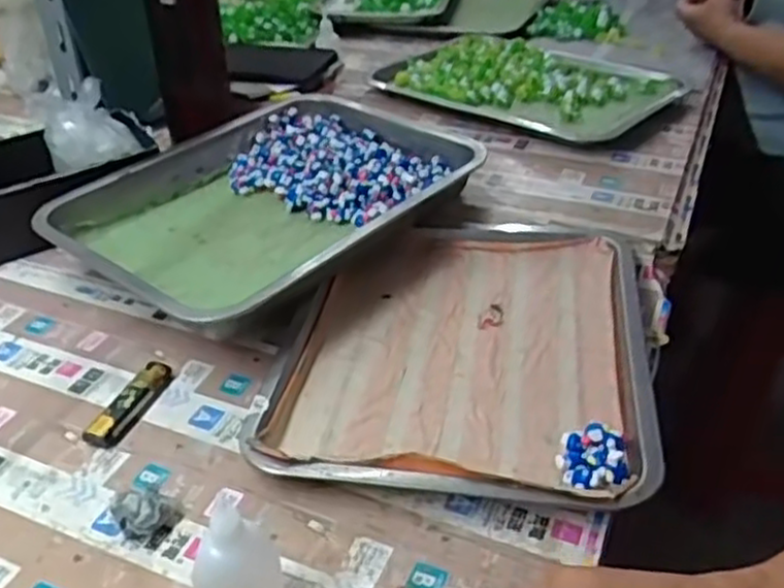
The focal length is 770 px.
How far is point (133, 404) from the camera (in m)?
0.545
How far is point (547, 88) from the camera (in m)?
0.866
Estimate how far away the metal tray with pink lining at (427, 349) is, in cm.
58.7
